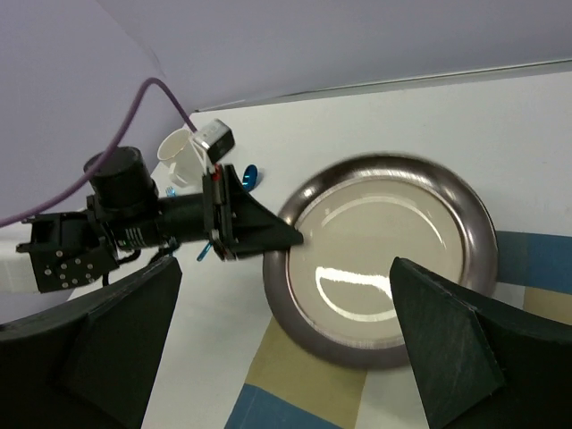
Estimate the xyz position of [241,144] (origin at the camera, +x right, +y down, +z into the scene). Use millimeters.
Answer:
(-91, -153, 784)

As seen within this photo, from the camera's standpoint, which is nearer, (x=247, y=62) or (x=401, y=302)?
(x=401, y=302)

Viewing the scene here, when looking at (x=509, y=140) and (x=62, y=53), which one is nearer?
(x=509, y=140)

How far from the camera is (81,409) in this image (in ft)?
0.260

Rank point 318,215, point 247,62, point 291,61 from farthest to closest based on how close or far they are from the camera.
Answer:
point 247,62, point 291,61, point 318,215

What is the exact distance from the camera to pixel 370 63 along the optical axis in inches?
26.16

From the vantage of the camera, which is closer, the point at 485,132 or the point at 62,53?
the point at 485,132

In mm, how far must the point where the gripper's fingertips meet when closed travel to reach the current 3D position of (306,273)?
236

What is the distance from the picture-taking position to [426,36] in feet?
1.877

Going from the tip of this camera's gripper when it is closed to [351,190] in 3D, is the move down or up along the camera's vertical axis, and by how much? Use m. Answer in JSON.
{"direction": "up", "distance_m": 0.046}

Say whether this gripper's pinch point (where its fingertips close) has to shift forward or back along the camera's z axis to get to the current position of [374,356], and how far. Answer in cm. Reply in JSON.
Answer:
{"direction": "forward", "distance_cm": 14.8}

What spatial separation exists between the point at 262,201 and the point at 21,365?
58.4cm

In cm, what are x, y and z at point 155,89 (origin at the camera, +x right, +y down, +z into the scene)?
(-34.1, -32.9, 93.5)

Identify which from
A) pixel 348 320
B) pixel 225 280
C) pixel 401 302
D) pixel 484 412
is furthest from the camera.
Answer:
pixel 225 280

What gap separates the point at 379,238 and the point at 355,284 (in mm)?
53

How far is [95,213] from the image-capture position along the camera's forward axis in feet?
1.150

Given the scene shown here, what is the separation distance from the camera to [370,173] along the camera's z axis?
38.5 cm

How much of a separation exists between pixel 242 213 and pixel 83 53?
67.7 cm

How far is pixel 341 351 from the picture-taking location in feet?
1.032

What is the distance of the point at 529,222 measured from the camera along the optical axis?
1.311 feet

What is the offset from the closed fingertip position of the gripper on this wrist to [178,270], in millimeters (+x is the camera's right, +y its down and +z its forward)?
(-44, 3, 0)

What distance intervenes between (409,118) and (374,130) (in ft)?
0.199

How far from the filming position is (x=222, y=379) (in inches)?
18.78

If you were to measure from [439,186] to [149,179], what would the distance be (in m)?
0.292

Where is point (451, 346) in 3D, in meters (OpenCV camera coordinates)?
(0.044, 0.035, 0.092)

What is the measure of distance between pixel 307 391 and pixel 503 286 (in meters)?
0.247

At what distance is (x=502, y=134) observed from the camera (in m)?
0.482
